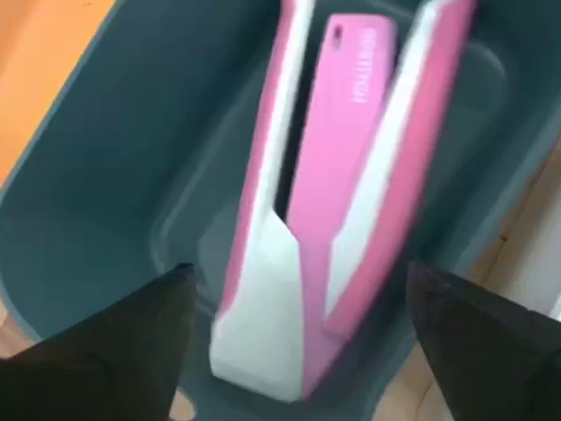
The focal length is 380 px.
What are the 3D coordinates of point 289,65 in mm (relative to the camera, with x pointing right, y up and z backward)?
(4, 62, -165)

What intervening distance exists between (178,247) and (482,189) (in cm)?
13.8

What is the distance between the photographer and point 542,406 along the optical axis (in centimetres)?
6.2

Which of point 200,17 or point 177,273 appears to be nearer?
point 177,273

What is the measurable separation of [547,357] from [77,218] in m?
0.159

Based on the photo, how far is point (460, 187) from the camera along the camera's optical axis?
16.8 centimetres

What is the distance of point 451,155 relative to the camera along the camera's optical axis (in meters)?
0.178

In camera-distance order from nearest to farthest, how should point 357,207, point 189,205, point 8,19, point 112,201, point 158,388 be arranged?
1. point 158,388
2. point 357,207
3. point 112,201
4. point 189,205
5. point 8,19

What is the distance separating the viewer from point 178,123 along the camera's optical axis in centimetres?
17.7

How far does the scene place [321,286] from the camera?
0.459 feet

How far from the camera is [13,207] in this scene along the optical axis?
0.434 feet

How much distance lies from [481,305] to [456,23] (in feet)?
0.428

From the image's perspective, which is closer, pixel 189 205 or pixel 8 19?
pixel 189 205

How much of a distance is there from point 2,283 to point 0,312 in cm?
12.4

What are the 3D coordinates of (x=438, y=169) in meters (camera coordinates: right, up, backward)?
(0.073, 0.019, -0.179)

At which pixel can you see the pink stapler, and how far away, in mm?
(337, 175), 152 mm

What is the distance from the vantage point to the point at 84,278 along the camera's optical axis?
0.148 meters

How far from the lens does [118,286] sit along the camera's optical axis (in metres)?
0.159
